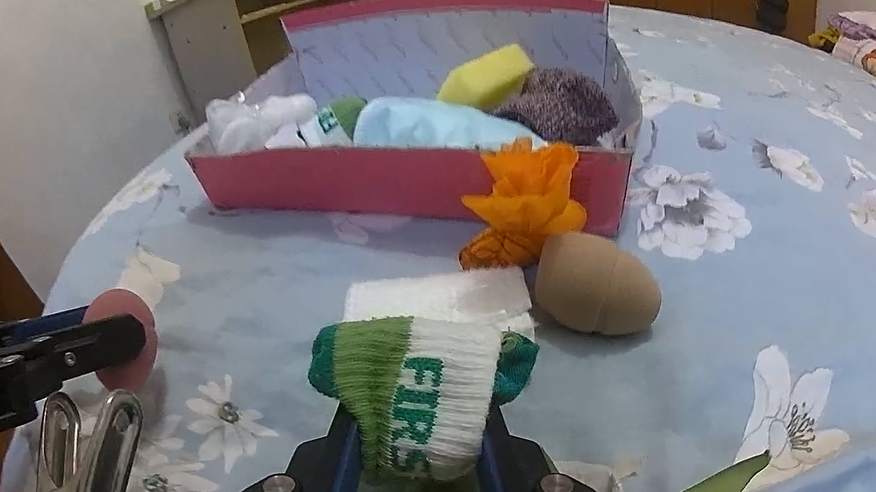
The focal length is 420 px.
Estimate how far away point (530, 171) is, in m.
0.15
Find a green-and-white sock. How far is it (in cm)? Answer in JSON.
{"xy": [418, 383], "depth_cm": 10.8}
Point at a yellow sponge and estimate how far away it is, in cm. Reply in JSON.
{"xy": [495, 76], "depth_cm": 23.8}
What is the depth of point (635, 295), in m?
0.15
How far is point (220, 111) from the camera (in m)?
0.23
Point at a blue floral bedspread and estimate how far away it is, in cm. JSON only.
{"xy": [731, 219], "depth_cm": 19.0}
